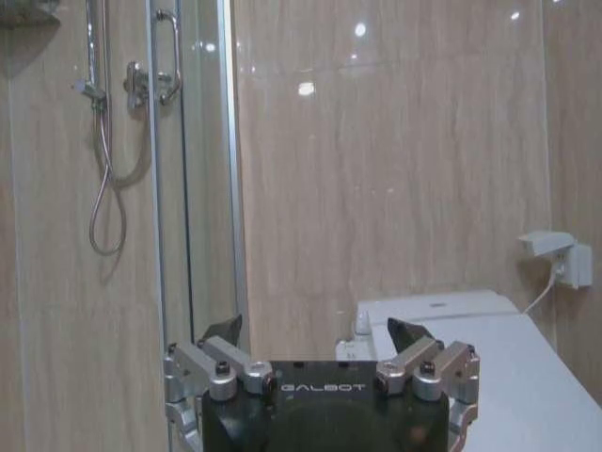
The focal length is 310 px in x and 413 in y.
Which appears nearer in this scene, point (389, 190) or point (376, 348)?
point (376, 348)

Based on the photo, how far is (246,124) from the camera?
41.49 inches

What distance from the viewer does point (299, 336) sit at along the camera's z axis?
1016 mm

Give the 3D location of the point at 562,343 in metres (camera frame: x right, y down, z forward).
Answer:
(0.811, 0.255, 0.933)

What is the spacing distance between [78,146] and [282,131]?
2.264 ft

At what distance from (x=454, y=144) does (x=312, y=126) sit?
18.70 inches

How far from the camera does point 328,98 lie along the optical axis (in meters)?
1.043

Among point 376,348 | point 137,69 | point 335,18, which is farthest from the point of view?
point 335,18

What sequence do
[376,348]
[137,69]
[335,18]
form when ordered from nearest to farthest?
[376,348] < [137,69] < [335,18]

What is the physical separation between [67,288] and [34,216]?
0.714 feet

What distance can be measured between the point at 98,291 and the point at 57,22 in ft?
2.300

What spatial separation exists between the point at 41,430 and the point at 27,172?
65.6 centimetres

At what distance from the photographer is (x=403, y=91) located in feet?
3.352

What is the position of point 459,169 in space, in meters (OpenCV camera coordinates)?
(0.516, -0.160, 0.992)

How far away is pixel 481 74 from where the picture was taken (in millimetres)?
1003

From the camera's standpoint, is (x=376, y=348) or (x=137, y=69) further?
(x=137, y=69)

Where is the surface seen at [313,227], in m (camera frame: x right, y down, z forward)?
(0.036, -0.015, 1.027)

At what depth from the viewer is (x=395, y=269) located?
1.000 metres

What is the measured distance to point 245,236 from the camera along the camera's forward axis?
3.385 feet

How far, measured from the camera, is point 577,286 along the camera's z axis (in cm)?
83.2

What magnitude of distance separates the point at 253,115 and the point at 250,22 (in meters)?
0.261

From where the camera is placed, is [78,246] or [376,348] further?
[78,246]

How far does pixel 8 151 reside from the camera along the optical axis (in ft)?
3.304
